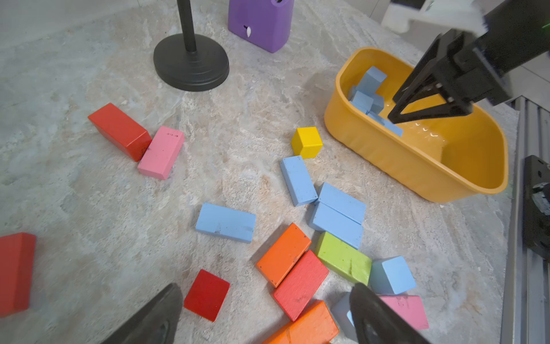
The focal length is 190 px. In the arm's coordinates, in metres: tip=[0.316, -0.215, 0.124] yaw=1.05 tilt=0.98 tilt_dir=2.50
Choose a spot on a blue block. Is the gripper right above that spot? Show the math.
Blue block: pixel (220, 221)
Spot straight below the gripper: (249, 289)
Gap right in the image ≈ -0.034 m
Gap up in the image ≈ 0.058 m
Image right, in the arm's axes = (cos(yaw), sin(yaw)) = (cos(1.05), sin(1.05)) = (0.498, 0.867)
Image up, in the arm's axes = (-sin(yaw), cos(yaw)) = (-0.867, 0.498)
Move = gap right · image right + gap up · image up = -0.034 · (0.498, 0.867) + 0.058 · (-0.867, 0.498) = (-0.067, -0.001) m
Goal = tip + move = (0.316, -0.215) + (-0.067, -0.001) = (0.249, -0.216) m
Distance to move = √((-0.067)² + (-0.001)²) = 0.067 m
Lined up (within 0.02 m)? 0.067 ≥ 0.02, so no
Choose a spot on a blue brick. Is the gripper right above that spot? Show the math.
Blue brick: pixel (392, 280)
Spot straight below the gripper: (249, 289)
Gap right in the image ≈ 0.138 m
Gap up in the image ≈ 0.007 m
Image right, in the arm's axes = (cos(yaw), sin(yaw)) = (cos(1.05), sin(1.05)) = (0.498, 0.867)
Image up, in the arm's axes = (-sin(yaw), cos(yaw)) = (-0.867, 0.498)
Move = gap right · image right + gap up · image up = 0.138 · (0.498, 0.867) + 0.007 · (-0.867, 0.498) = (0.063, 0.123) m
Goal = tip + move = (0.316, -0.215) + (0.063, 0.123) = (0.379, -0.092) m
Distance to move = √(0.063² + 0.123²) = 0.138 m
Lined up (within 0.02 m)? 0.138 ≥ 0.02, so no
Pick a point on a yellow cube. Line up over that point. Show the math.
Yellow cube: pixel (306, 142)
Spot straight below the gripper: (249, 289)
Gap right in the image ≈ 0.063 m
Gap up in the image ≈ 0.151 m
Image right, in the arm's axes = (cos(yaw), sin(yaw)) = (cos(1.05), sin(1.05)) = (0.498, 0.867)
Image up, in the arm's axes = (-sin(yaw), cos(yaw)) = (-0.867, 0.498)
Move = gap right · image right + gap up · image up = 0.063 · (0.498, 0.867) + 0.151 · (-0.867, 0.498) = (-0.100, 0.130) m
Goal = tip + move = (0.316, -0.215) + (-0.100, 0.130) = (0.216, -0.085) m
Distance to move = √((-0.100)² + 0.130²) = 0.164 m
Lined up to begin with (within 0.02 m)? 0.164 ≥ 0.02, so no
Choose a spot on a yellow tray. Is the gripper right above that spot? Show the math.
Yellow tray: pixel (451, 149)
Spot straight below the gripper: (249, 289)
Gap right in the image ≈ 0.318 m
Gap up in the image ≈ 0.183 m
Image right, in the arm's axes = (cos(yaw), sin(yaw)) = (cos(1.05), sin(1.05)) = (0.498, 0.867)
Image up, in the arm's axes = (-sin(yaw), cos(yaw)) = (-0.867, 0.498)
Move = gap right · image right + gap up · image up = 0.318 · (0.498, 0.867) + 0.183 · (-0.867, 0.498) = (0.000, 0.367) m
Goal = tip + move = (0.316, -0.215) + (0.000, 0.367) = (0.316, 0.152) m
Distance to move = √(0.000² + 0.367²) = 0.367 m
Lined up (within 0.02 m)? 0.367 ≥ 0.02, so no
